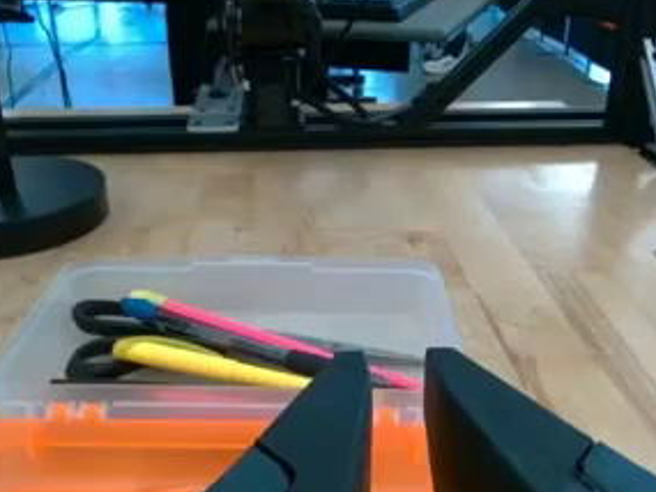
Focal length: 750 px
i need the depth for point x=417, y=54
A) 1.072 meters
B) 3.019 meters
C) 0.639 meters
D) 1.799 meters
A)
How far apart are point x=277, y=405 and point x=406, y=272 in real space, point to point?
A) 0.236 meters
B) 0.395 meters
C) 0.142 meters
C)
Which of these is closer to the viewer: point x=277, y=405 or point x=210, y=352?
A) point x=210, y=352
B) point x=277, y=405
B)
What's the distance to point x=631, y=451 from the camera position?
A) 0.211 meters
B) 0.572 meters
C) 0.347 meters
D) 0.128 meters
C)
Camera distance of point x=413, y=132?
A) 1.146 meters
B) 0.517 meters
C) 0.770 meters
C)
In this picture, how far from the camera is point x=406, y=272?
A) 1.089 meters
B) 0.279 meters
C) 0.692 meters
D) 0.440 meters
D)
